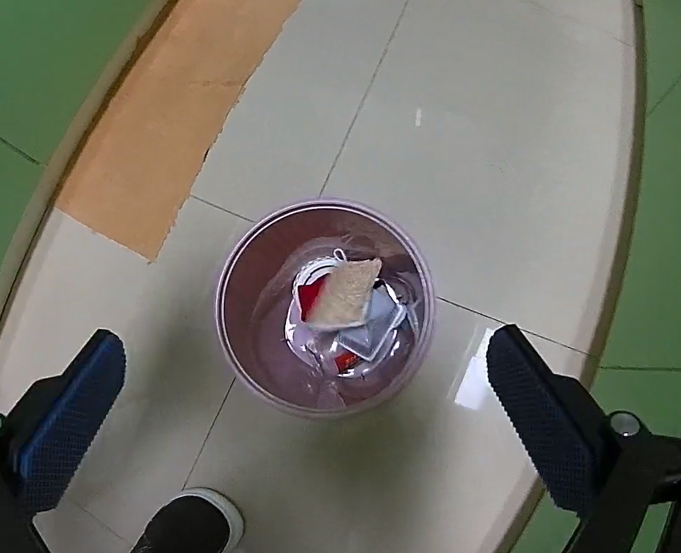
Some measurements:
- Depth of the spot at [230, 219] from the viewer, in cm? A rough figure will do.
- About 65 cm
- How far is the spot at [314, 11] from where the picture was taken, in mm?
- About 700 mm
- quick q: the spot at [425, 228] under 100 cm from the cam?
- Yes
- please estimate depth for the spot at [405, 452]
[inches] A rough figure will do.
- About 22 in
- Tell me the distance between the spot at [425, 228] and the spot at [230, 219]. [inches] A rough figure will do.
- About 11 in
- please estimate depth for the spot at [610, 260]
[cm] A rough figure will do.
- About 57 cm
